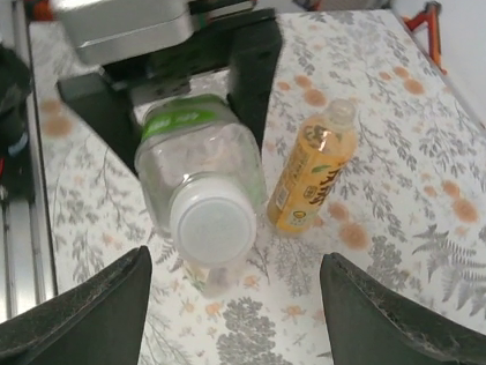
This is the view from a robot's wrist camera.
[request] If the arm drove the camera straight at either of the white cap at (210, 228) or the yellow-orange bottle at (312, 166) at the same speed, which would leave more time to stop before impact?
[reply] The yellow-orange bottle.
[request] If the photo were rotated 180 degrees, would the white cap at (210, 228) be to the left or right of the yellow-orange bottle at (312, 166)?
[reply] Right.
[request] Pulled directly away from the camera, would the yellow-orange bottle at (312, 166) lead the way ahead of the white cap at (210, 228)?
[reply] Yes.
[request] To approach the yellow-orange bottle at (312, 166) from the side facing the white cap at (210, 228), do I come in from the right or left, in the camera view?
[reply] Left.
